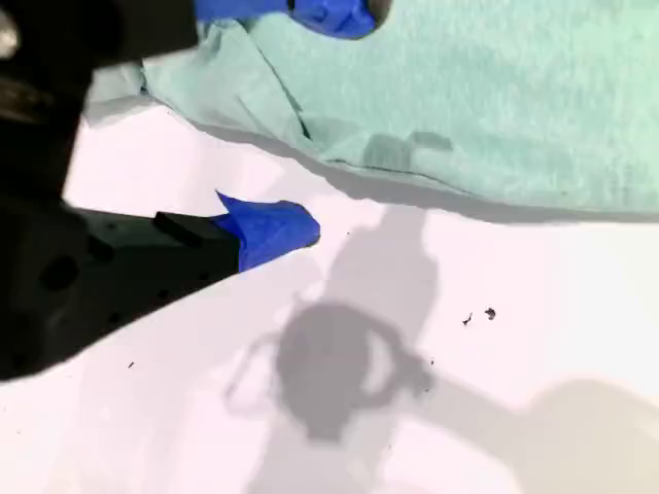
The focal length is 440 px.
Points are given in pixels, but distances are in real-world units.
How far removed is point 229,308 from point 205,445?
62 mm

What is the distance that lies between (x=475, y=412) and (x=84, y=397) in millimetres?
206

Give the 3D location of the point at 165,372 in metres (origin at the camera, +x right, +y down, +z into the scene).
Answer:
(-0.084, 0.066, 0.202)

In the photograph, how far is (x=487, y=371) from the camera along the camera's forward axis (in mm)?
128

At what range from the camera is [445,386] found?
0.438ft

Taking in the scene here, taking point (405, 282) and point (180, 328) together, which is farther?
point (180, 328)

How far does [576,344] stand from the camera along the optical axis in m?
0.117

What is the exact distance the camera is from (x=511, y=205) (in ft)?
0.428

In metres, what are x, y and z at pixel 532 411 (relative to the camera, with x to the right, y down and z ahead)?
(0.048, 0.051, 0.121)

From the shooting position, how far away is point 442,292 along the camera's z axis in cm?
13.7

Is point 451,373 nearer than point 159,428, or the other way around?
point 451,373

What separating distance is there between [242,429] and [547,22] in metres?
0.185

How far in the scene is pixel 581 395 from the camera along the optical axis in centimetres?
11.5

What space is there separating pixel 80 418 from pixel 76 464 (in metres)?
0.025

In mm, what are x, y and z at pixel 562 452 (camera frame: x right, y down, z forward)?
(54, 61, 117)

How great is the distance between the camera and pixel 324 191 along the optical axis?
166 millimetres

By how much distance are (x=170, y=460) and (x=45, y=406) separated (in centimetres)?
10.9

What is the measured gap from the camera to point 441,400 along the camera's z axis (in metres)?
0.134

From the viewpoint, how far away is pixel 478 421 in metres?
0.128

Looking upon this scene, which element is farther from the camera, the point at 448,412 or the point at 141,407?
the point at 141,407

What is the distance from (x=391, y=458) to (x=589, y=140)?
0.120 m
